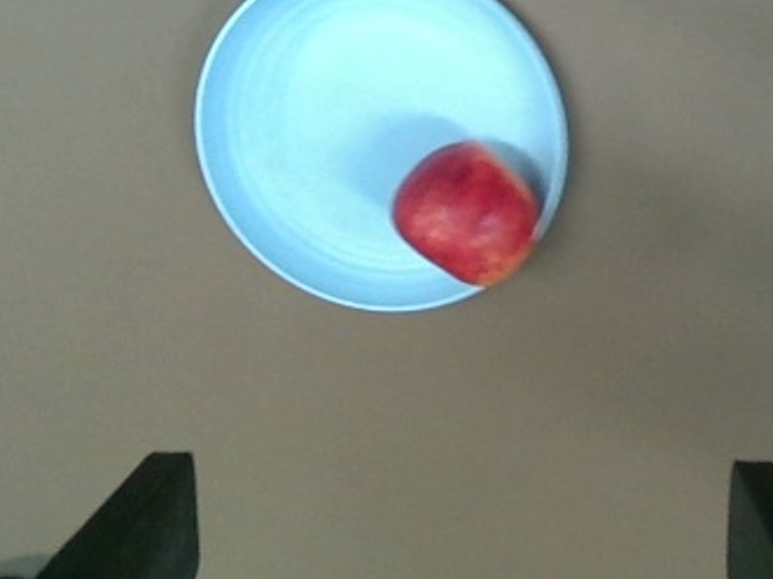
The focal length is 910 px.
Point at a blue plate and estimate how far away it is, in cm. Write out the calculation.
Pixel: (365, 61)
Edge pixels: (247, 248), (510, 13)
Apparent size = √((510 - 247)² + (248 - 13)²) = 353 px
Actual size ≈ 19.9 cm
Depth = focal length · actual size / apparent size = 910 · 19.9 / 353 = 51.3 cm
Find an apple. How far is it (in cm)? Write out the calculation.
Pixel: (463, 208)
Edge pixels: (419, 164), (519, 265)
Apparent size = √((519 - 419)² + (265 - 164)²) = 142 px
Actual size ≈ 7.5 cm
Depth = focal length · actual size / apparent size = 910 · 7.5 / 142 = 48.1 cm
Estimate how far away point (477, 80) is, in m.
0.485
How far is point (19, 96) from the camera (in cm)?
51.9
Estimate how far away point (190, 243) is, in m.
0.543
